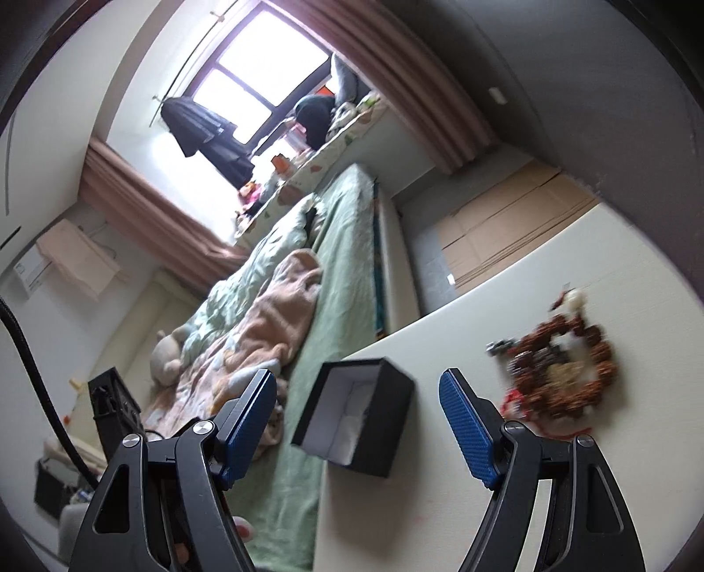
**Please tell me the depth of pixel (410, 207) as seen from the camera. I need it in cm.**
about 161 cm

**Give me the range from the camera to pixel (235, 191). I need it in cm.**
about 237 cm

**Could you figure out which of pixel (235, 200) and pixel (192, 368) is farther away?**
pixel (235, 200)

